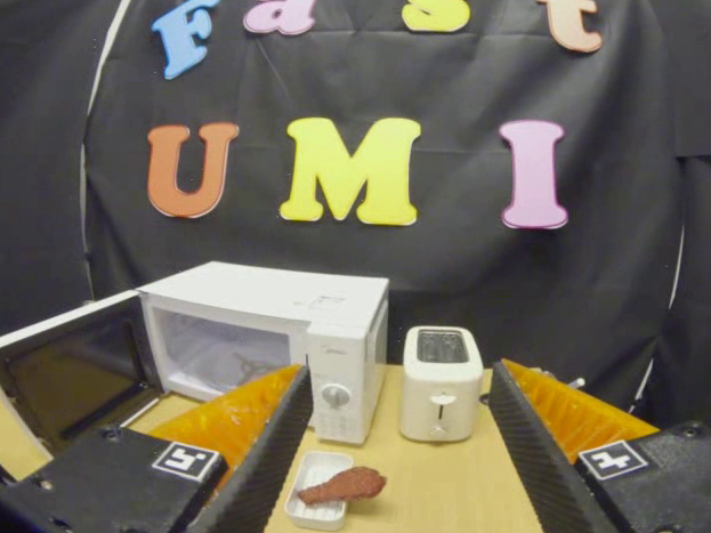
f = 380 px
What's the camera depth reading for the spot at pixel [517, 224] (inches)? Tell me briefly.
Answer: The spot at pixel [517, 224] lies at roughly 32.5 in from the camera.
Along the viewing direction, how far away is the spot at pixel [148, 176] (inches)? Tell me briefly.
Answer: Along the camera's viewing axis, the spot at pixel [148, 176] is 37.5 in out.
How far from the camera would you say the spot at pixel [667, 50] is (inches)? Tell me briefly.
Answer: Seen from the camera, the spot at pixel [667, 50] lies at a depth of 22.1 in.
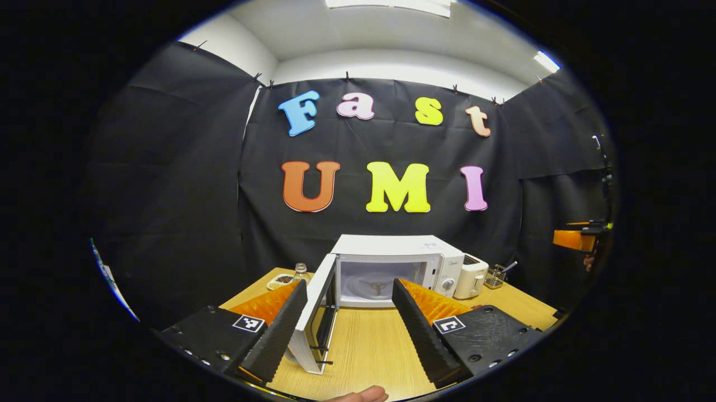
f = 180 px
What's the camera depth reading for the spot at pixel [241, 147] (inches)? Tell me briefly.
Answer: The spot at pixel [241, 147] lies at roughly 32.5 in from the camera.
Along the viewing direction, how far away is the spot at pixel [245, 237] (inches)? Tell me briefly.
Answer: Along the camera's viewing axis, the spot at pixel [245, 237] is 32.1 in out.
How far from the camera would you say the spot at pixel [404, 87] is (inches)? Tell me briefly.
Answer: Seen from the camera, the spot at pixel [404, 87] lies at a depth of 36.0 in.
